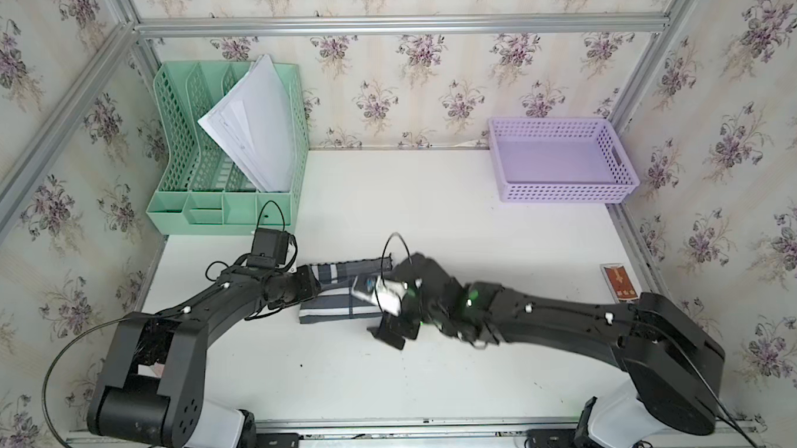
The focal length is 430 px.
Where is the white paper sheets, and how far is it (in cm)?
(250, 120), 97.0 cm
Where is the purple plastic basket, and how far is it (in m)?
(536, 159), 1.235 m
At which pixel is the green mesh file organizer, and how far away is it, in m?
(204, 188), 1.101 m
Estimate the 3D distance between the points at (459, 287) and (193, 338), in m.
0.38
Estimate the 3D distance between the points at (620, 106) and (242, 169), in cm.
99.2
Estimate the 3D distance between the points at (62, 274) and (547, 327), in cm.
82.6
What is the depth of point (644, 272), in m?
1.01
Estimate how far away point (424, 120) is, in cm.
119.9
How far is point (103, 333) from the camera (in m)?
0.88
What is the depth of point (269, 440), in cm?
75.6
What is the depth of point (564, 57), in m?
1.07
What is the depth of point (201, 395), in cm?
47.8
